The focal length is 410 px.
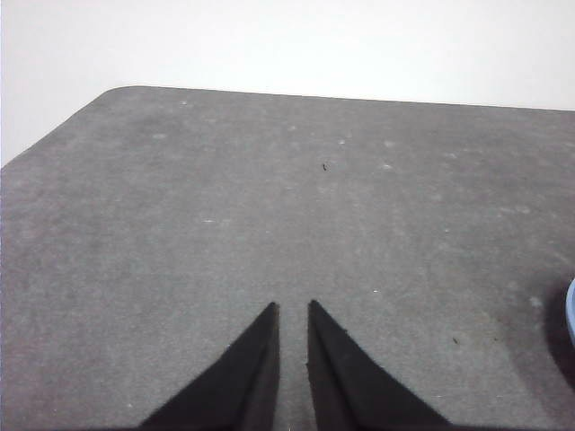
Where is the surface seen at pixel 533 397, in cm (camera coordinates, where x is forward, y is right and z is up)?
(23.6, 13.8, -10.5)

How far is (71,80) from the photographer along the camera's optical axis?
696mm

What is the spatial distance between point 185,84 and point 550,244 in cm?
59.2

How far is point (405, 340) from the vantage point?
26.6cm

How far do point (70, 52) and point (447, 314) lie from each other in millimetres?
698

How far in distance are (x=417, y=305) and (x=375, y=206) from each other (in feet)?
0.451

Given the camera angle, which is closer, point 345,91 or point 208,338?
point 208,338

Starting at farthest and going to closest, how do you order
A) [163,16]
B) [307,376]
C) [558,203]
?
[163,16], [558,203], [307,376]

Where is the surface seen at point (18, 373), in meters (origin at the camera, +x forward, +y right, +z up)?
(0.230, -0.156, -0.089)

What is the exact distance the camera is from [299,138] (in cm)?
55.4

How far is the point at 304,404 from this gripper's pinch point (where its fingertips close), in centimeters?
12.5

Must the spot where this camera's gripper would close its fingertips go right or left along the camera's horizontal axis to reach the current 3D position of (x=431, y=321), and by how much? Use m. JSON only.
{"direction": "right", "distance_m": 0.094}

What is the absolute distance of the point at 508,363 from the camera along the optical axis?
10.08 inches

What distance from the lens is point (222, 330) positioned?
26.5cm

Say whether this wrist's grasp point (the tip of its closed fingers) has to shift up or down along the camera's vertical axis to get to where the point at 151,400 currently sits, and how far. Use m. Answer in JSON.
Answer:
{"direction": "down", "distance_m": 0.070}

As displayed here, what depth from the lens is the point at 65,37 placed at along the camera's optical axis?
2.162 ft

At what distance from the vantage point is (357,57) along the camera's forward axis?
0.684 meters

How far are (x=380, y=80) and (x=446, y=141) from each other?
0.635ft

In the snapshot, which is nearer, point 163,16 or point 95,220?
point 95,220

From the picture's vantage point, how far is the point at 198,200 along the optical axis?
0.400 meters

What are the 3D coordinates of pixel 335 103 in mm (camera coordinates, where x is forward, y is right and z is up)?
(692, 70, 191)

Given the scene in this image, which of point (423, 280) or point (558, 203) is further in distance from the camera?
point (558, 203)

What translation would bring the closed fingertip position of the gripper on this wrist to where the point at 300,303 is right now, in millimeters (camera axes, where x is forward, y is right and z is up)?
(166, 3, -33)

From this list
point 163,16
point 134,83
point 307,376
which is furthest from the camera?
point 134,83

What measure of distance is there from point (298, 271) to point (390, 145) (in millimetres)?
298

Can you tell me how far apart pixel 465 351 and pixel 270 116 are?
1.493 ft

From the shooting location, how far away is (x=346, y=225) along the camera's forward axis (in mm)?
378
